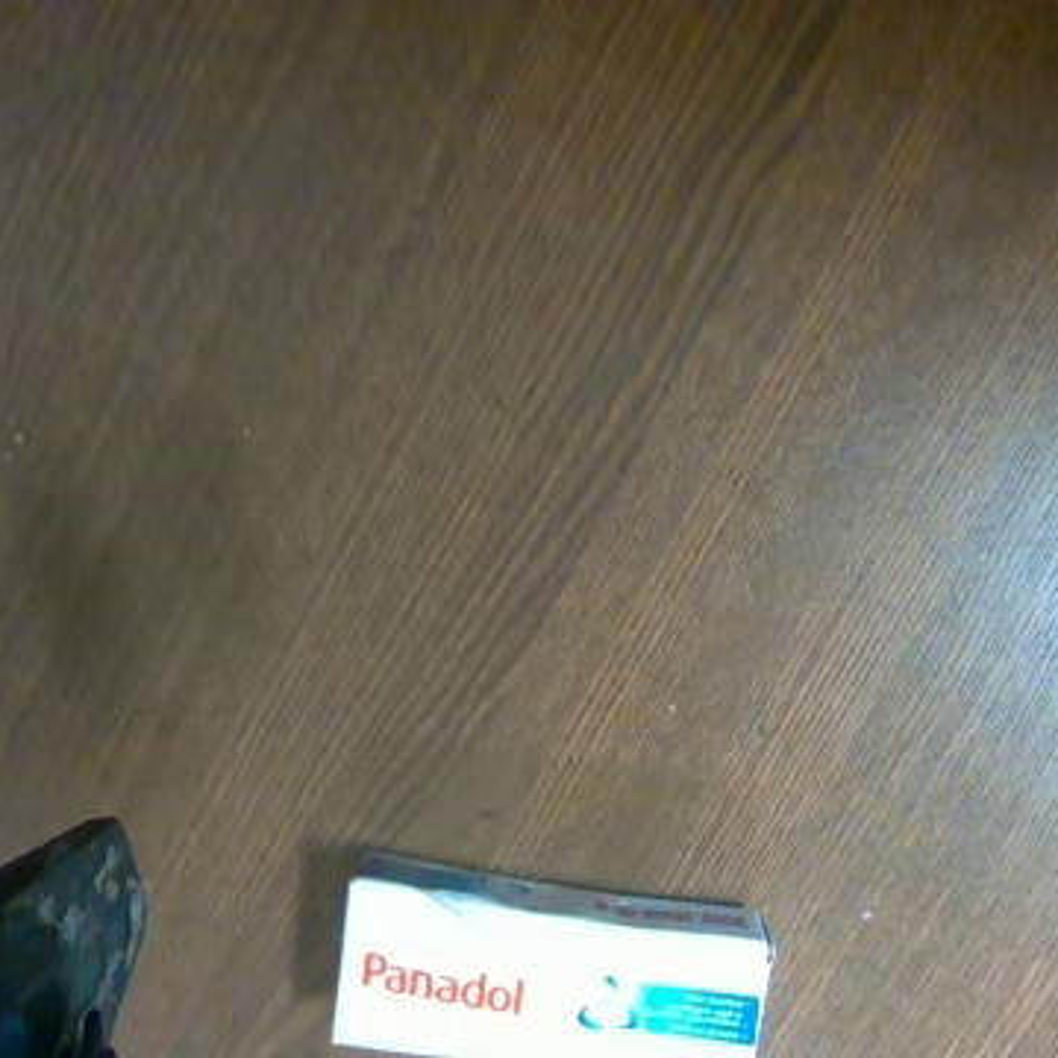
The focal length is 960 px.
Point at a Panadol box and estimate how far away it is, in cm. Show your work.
Position in the image: (501, 968)
Endpoints: (345, 947), (761, 1001)
Size in pixels = √((761 - 345)² + (1001 - 947)²) = 419 px
Actual size ≈ 11.8 cm
Distance = focal length × actual size / size in pixels = 960 × 11.8 / 419 = 27.0 cm
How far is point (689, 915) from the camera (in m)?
0.28
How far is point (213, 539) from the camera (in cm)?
29.5
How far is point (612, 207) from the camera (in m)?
0.28
